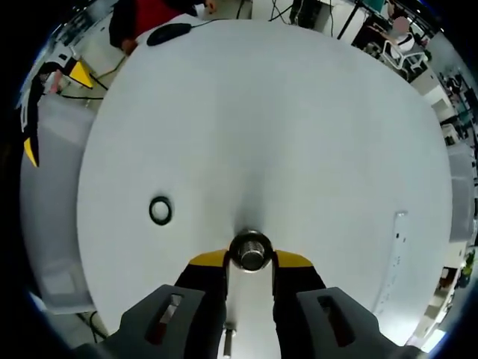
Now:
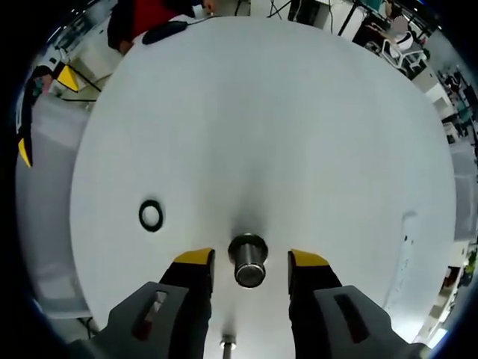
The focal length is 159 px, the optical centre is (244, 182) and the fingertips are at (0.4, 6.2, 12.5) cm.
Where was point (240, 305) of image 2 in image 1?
[241, 293]
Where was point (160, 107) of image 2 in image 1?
[166, 108]
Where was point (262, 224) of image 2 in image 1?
[262, 220]
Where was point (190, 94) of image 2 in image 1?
[195, 96]
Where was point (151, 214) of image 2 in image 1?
[160, 209]
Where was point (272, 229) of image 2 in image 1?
[271, 225]
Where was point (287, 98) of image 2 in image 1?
[285, 102]
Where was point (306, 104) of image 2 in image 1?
[303, 108]
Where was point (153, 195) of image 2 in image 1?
[163, 191]
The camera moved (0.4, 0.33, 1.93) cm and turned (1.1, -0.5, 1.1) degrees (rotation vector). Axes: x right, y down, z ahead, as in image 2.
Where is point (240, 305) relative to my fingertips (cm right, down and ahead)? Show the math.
Match in image 1: (241, 293)
Lens distortion: too large to triangulate
Depth ≈ 13.3 cm
Right of the camera ≈ -0.4 cm
Down from the camera ≈ 13.2 cm
Offset = (right, down, depth) - fingertips = (-0.4, 13.2, 13.3) - (0.4, 6.2, 12.5) = (-0.8, 7.0, 0.8) cm
Between the fingers? no
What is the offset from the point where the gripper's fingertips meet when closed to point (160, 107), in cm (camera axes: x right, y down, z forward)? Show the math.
Match in image 1: (166, 108)
Lens distortion: too large to triangulate
Depth ≈ 16.9 cm
Right of the camera ≈ -11.0 cm
Down from the camera ≈ -9.8 cm
Offset = (right, down, depth) - fingertips = (-11.0, -9.8, 16.9) - (0.4, 6.2, 12.5) = (-11.4, -16.0, 4.4) cm
Between the fingers? no
